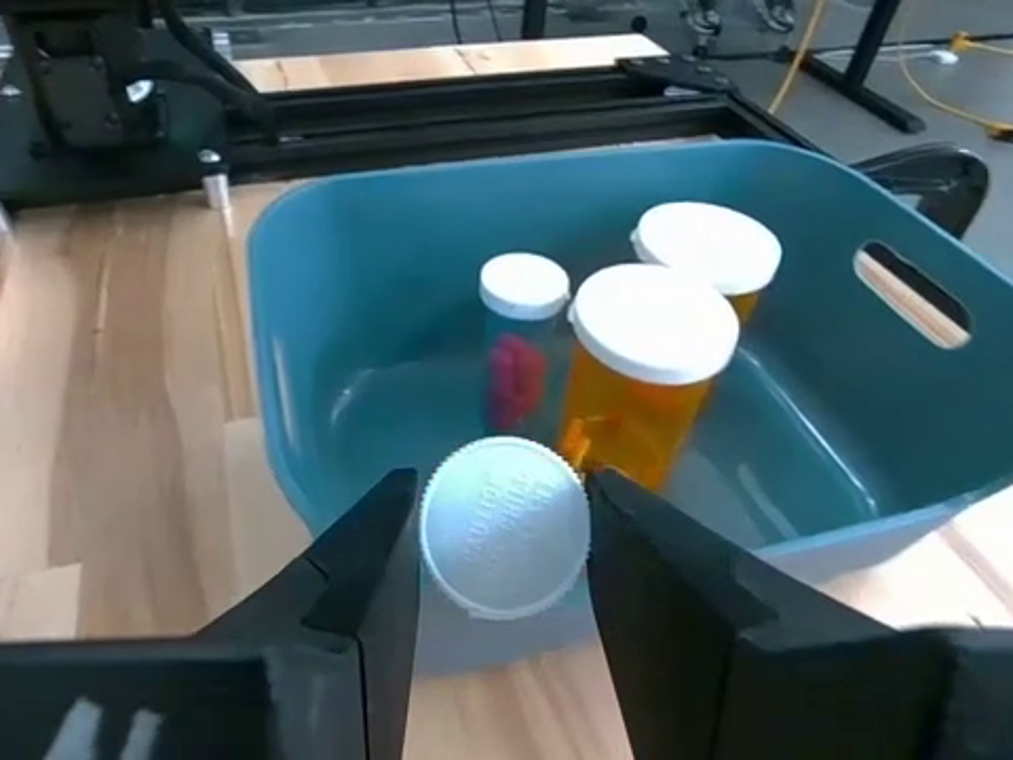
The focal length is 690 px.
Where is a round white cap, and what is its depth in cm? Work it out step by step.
Pixel: (503, 499)
Edge pixels: (505, 438), (505, 619)
Apparent span = 619 - 438 = 181 px
Real span ~ 2.6 cm
Distance from the camera = focal length * real span / apparent span = 690 * 2.6 / 181 = 9.9 cm
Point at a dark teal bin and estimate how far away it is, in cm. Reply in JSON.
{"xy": [868, 429], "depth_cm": 23.2}
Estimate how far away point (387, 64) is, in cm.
49.1
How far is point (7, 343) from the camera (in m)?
0.276
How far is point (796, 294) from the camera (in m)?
0.255
